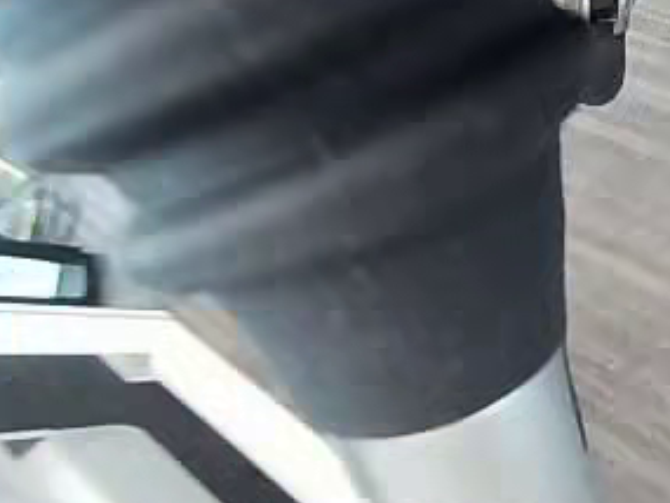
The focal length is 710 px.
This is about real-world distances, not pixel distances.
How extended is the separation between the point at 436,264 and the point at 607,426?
617 mm

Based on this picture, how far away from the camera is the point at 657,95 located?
63.4 cm

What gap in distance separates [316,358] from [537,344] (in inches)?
0.84

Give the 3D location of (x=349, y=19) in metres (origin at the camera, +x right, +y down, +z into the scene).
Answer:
(0.001, -0.016, 0.053)

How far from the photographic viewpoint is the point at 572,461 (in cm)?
7.1

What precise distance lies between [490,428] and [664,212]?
2.013 ft

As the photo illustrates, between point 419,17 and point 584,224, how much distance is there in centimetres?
64.2

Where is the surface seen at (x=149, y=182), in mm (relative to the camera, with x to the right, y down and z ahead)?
(-15, -5, 61)

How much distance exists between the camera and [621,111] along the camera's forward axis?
2.133 ft

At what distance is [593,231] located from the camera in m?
0.646

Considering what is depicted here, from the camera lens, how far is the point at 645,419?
1.928 ft

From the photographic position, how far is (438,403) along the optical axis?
66 mm

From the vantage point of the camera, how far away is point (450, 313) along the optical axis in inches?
2.44

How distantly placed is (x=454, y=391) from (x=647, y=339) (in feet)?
1.964

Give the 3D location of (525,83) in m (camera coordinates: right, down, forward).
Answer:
(0.016, -0.014, 0.057)

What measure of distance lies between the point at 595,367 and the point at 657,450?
9.0 centimetres

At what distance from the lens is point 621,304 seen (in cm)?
61.8

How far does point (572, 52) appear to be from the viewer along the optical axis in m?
0.059
